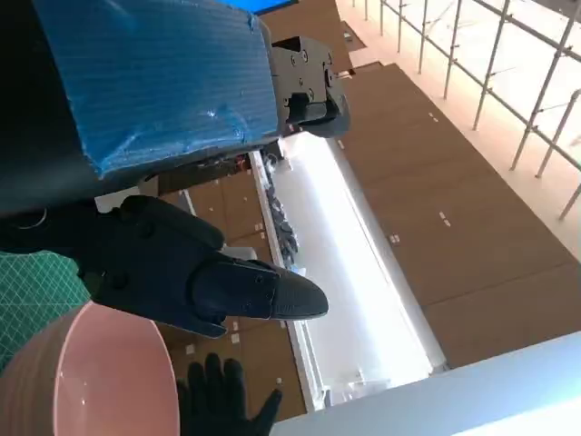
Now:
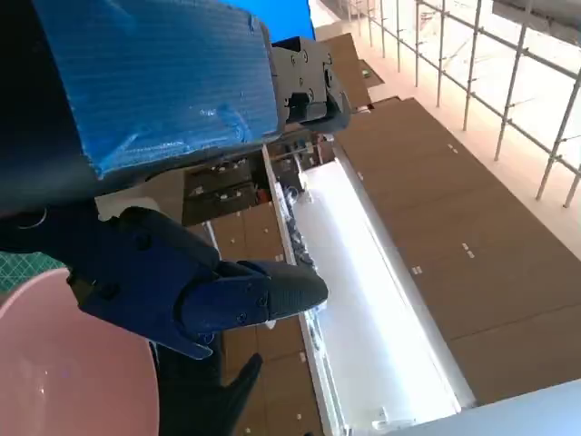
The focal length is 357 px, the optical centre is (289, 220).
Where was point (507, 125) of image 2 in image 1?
[487, 94]
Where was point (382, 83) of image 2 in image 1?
[364, 47]
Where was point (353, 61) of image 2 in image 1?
[335, 22]
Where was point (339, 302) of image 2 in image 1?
[318, 270]
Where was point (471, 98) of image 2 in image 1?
[453, 65]
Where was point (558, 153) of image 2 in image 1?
[535, 124]
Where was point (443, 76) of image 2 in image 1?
[426, 42]
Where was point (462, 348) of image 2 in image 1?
[436, 313]
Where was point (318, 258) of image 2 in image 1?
[297, 226]
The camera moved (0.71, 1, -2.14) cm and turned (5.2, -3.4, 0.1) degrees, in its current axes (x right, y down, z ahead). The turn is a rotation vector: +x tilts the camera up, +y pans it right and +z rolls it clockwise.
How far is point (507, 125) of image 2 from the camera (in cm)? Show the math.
Match in image 1: (487, 94)
Lens distortion: small
With the camera's turn undone = (487, 94) rotated by (-5.2, 3.4, -0.1) degrees = (509, 125)
Parallax in x = 509 - 507 = 2 px, too small to triangulate
Depth by eye ≈ 304.1 cm
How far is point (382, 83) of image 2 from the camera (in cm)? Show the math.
Match in image 1: (364, 47)
Lens distortion: small
With the camera's turn undone = (364, 47) rotated by (-5.2, 3.4, -0.1) degrees = (383, 83)
Parallax in x = 383 - 382 = 1 px, too small to triangulate
Depth by eye ≈ 442.8 cm
